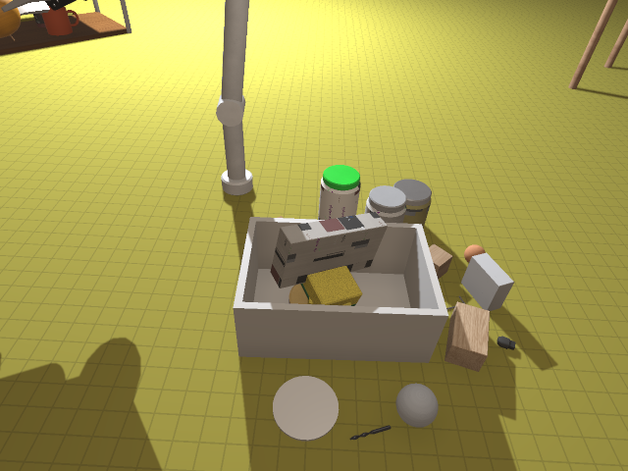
Prompt: If I'm looking through this camera, how far away is the coaster @ (305, 408) in meters?
Response: approx. 0.596 meters

Prompt: How far does the camera sit from the spot at pixel (121, 97) in meters?
Response: approx. 1.327 meters

Prompt: Find the distance between the spot at pixel (332, 255) and the camera. (Unit: meters)
Response: approx. 0.641 meters

Prompt: Tell me whether the ball @ (417, 405) is closer to the camera than the box @ (487, 282).
Response: yes

Prompt: What's nearer the camera in this picture, the spot at pixel (189, 255) or the spot at pixel (438, 303)?
Response: the spot at pixel (438, 303)

Prompt: I want the one farther from the camera, the spot at pixel (362, 275) or the spot at pixel (351, 313).
Response: the spot at pixel (362, 275)

Prompt: How far from the spot at pixel (189, 255) is the box @ (487, 282) in meters?
Response: approx. 0.551 meters

